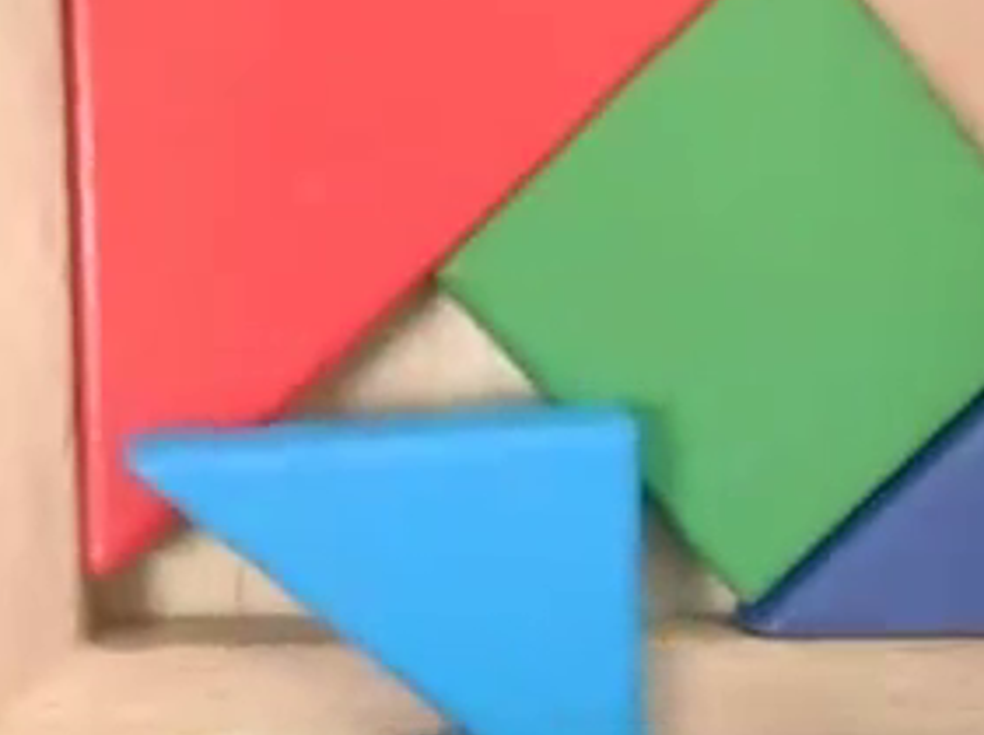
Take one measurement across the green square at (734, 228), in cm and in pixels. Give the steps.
True size ≈ 3.6 cm
Endpoints: (614, 99), (927, 435)
Size in pixels = √((927 - 614)² + (435 - 99)²) = 459 px
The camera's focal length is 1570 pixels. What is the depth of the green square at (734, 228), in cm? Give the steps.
Distance = focal length × true size / size in pixels = 1570 × 3.6 / 459 = 12.3 cm
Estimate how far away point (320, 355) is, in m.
0.114
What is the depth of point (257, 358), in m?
0.113
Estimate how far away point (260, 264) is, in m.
0.112
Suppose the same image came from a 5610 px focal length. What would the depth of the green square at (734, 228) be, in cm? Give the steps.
Distance = focal length × true size / size in pixels = 5610 × 3.6 / 459 = 44.0 cm
